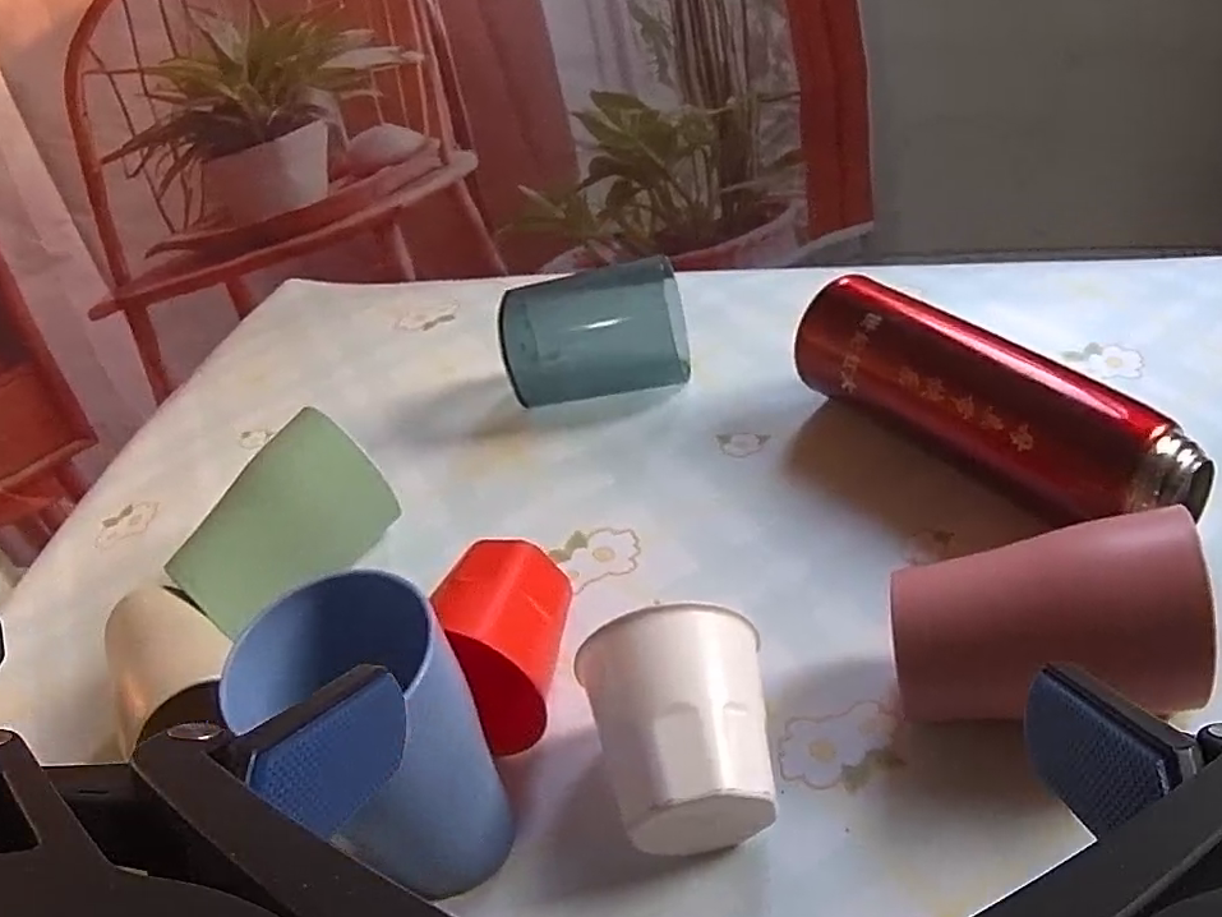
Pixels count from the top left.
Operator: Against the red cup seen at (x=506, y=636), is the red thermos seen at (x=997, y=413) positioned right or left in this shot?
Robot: right
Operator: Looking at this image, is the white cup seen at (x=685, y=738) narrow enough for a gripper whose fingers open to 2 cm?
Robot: no
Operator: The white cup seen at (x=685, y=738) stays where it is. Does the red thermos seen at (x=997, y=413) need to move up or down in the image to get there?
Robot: down
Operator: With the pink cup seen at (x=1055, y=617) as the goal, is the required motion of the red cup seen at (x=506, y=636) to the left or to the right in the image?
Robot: right
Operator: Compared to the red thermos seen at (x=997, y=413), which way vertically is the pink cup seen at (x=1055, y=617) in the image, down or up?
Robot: down
